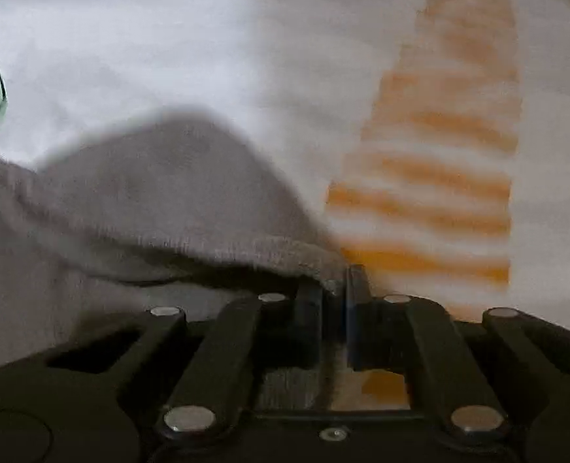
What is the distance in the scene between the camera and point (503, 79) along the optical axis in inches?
12.70

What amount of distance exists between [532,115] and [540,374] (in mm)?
272

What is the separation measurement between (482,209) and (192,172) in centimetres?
14.7

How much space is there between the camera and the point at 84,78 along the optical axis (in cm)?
36.9

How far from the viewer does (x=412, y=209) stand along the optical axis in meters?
0.244

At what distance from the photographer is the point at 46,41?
43.2 centimetres

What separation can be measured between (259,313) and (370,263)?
0.434 ft

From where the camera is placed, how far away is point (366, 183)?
26.0cm

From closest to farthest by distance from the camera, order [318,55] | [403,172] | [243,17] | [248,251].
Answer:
[248,251]
[403,172]
[318,55]
[243,17]

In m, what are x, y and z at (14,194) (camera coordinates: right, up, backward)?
(-0.126, 0.013, -0.201)

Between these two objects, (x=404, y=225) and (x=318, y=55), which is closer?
(x=404, y=225)

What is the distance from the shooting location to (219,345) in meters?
0.081

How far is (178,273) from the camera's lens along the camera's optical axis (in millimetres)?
184

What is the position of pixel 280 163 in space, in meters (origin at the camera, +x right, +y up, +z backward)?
(-0.003, 0.039, -0.278)

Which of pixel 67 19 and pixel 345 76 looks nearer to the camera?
pixel 345 76

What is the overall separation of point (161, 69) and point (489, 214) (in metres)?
0.272

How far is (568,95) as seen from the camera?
30.2cm
